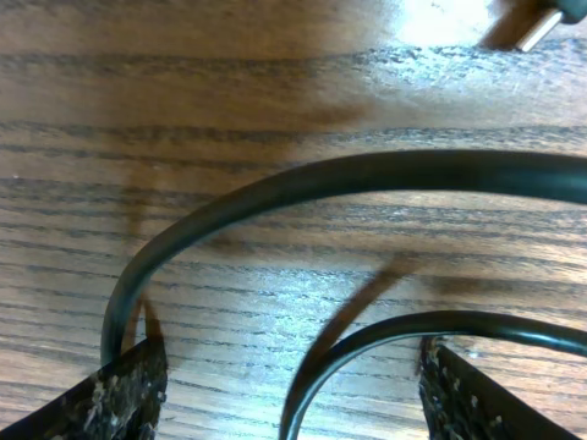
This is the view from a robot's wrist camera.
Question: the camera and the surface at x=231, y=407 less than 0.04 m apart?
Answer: No.

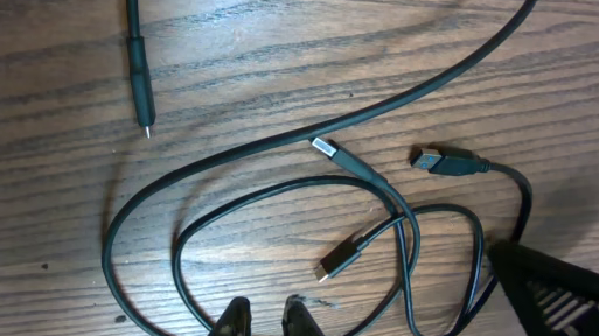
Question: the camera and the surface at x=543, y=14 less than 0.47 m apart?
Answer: Yes.

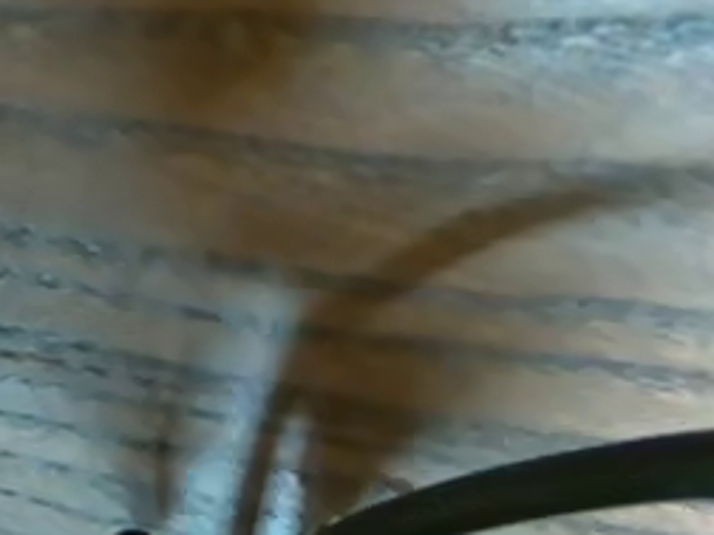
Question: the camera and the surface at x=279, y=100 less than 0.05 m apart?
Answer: No.

